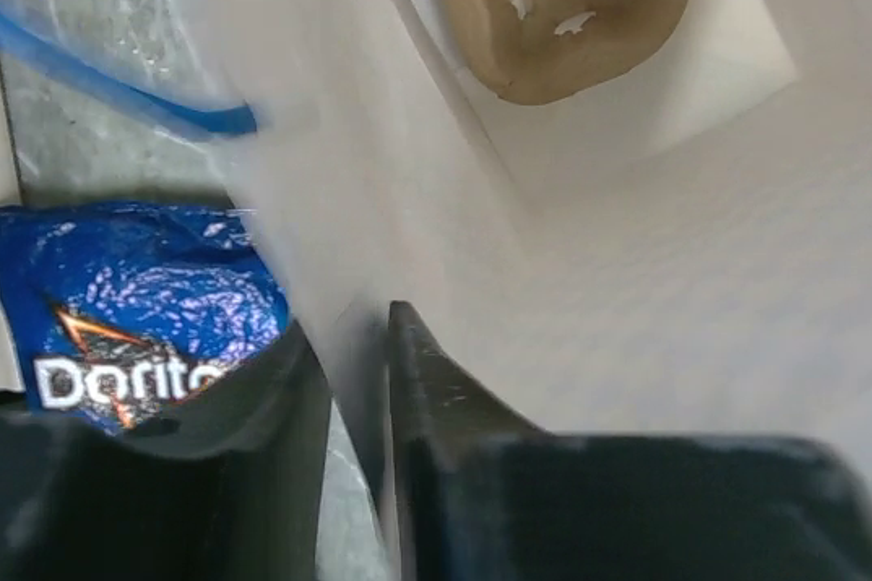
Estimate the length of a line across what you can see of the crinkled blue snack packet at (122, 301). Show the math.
Real size ≈ 15.5 cm
Opposite edges: (11, 333), (261, 263)
Apparent size = √((261 − 11)² + (333 − 263)²) = 260 px
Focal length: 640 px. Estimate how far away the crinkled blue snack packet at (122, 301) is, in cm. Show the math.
Distance from the camera = focal length × real size / apparent size = 640 × 15.5 / 260 = 38.2 cm
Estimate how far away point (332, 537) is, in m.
0.447
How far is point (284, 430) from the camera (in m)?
0.077
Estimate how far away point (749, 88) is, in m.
0.331
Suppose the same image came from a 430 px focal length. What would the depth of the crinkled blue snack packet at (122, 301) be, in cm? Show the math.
Distance from the camera = focal length × real size / apparent size = 430 × 15.5 / 260 = 25.6 cm
